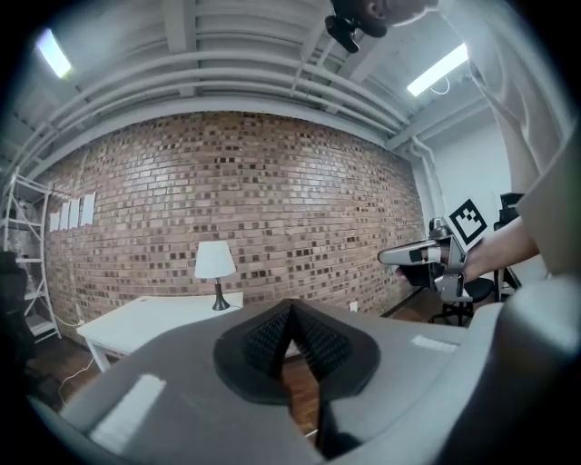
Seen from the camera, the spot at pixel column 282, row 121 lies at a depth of 119.3 cm.
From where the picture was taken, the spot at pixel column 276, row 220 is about 106.4 cm away.
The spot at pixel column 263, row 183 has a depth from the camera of 106.1 cm.
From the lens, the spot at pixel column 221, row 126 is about 99.5 cm away.
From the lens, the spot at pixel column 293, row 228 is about 110.2 cm away.
